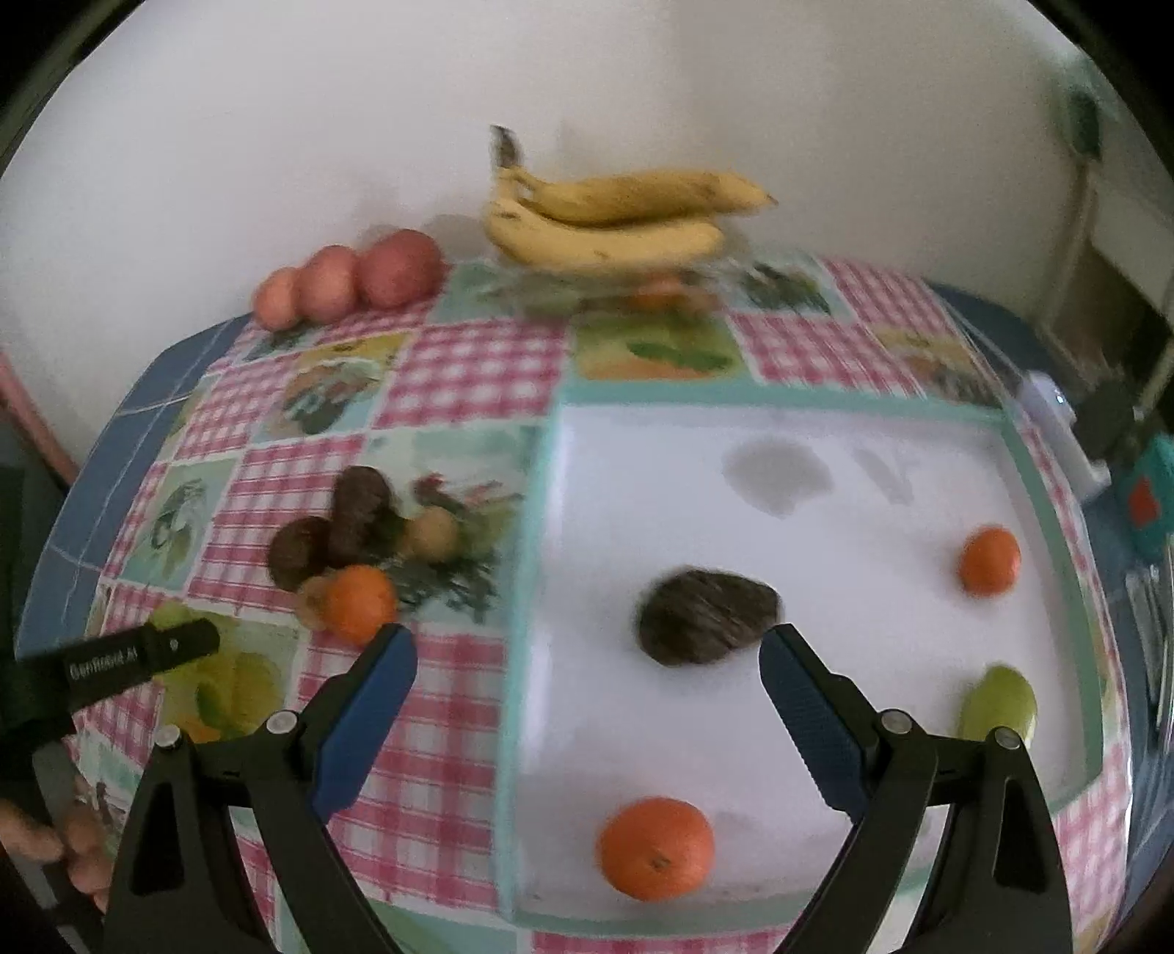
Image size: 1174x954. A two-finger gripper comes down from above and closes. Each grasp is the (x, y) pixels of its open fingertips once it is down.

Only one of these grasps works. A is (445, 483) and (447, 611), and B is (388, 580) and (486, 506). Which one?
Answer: A

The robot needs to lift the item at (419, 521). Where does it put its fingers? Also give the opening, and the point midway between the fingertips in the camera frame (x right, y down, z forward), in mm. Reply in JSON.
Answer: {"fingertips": [[434, 601], [440, 492]], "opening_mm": 59, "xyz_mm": [-70, 18, 204]}

